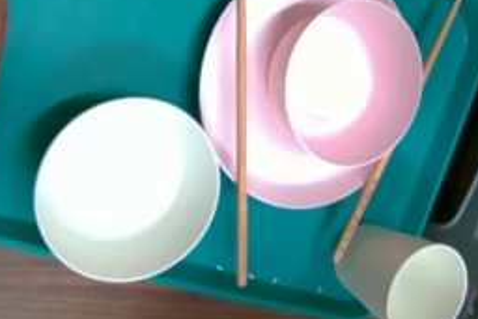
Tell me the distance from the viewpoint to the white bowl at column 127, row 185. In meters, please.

0.407

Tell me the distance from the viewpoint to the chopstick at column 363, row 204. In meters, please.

0.478

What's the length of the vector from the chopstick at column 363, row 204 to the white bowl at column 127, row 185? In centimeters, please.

19.0

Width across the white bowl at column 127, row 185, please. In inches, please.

4.6

